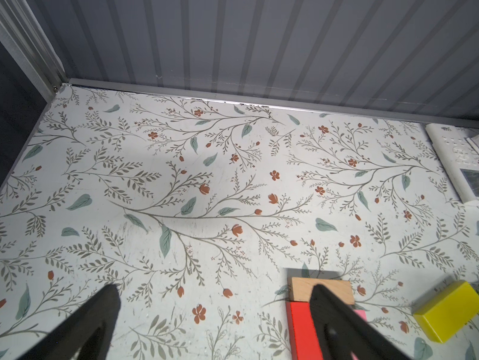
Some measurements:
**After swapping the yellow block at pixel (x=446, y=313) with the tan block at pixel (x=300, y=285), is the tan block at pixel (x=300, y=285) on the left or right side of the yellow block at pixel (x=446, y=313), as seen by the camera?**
right

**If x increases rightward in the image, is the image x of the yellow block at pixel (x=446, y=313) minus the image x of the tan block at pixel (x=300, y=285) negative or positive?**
positive

